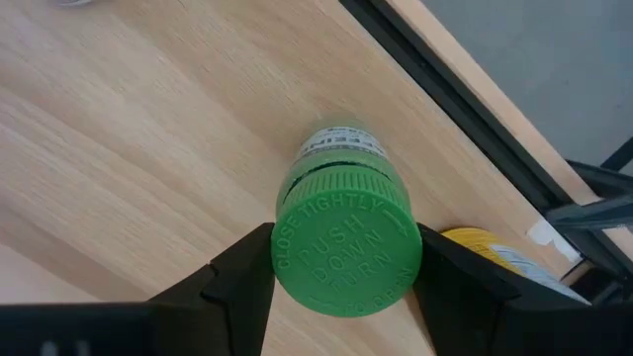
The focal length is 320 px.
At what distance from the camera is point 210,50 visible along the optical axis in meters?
0.165

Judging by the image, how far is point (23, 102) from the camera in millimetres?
167

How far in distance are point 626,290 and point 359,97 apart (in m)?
0.264

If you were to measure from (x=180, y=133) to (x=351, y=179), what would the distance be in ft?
0.408

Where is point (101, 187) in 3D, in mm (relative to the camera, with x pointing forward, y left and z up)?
(182, 121, -4)

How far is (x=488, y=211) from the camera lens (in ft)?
0.655

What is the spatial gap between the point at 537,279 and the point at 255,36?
0.588ft

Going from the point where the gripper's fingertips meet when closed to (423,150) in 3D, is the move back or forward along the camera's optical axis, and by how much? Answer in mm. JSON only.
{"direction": "forward", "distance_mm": 78}

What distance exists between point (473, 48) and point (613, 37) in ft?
1.177

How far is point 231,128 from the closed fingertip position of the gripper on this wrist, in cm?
10.0

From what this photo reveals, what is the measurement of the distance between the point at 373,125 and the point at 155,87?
0.119 m

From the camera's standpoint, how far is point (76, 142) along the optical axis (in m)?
0.175

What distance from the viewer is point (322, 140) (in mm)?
125

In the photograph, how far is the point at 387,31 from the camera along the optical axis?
7.16 inches

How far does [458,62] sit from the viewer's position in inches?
8.06

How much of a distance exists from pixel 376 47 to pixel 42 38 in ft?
0.556

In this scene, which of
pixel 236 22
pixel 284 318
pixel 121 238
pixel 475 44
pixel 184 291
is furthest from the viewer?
pixel 475 44

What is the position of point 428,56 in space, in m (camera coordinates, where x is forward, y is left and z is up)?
(0.194, -0.071, 0.075)

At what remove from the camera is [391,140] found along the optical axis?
0.184 metres

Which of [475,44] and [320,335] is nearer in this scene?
[320,335]

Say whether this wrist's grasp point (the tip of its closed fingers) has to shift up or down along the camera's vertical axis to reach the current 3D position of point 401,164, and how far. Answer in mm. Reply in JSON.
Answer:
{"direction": "up", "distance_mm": 28}

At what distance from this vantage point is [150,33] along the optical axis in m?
0.162

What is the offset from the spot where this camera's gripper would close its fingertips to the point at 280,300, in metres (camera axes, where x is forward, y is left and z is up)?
(0.100, 0.032, -0.059)

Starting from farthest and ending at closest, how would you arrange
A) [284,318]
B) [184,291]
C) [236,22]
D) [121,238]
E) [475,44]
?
[475,44]
[284,318]
[121,238]
[236,22]
[184,291]

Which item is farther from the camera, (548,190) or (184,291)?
(548,190)

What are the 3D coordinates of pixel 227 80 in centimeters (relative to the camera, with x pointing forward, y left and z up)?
(17.0, 4.5, 5.3)

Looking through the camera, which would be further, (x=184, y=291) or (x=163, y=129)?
(x=163, y=129)
